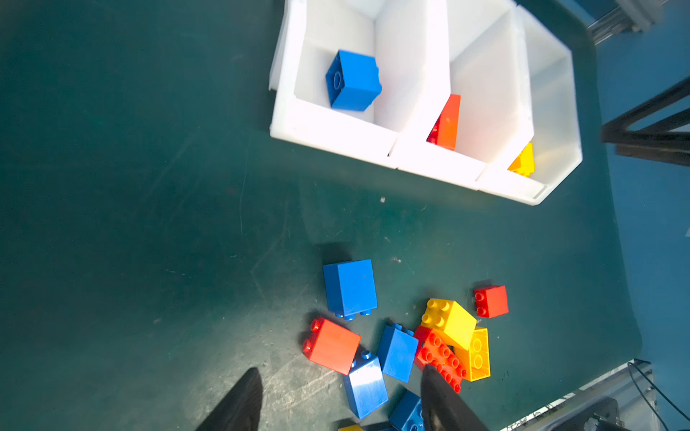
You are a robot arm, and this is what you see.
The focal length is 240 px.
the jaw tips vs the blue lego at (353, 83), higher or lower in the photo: Lower
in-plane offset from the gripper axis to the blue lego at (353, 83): Right 0.5 inches, up 4.0 inches
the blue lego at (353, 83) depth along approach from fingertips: 7.2 inches
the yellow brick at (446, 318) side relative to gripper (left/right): Right
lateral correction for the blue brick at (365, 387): Right
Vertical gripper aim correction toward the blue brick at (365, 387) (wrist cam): Down
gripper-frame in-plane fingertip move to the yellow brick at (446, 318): Right 4.1 inches, down 3.6 inches
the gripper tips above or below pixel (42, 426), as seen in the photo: Above
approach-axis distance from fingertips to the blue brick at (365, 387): 2.6 inches
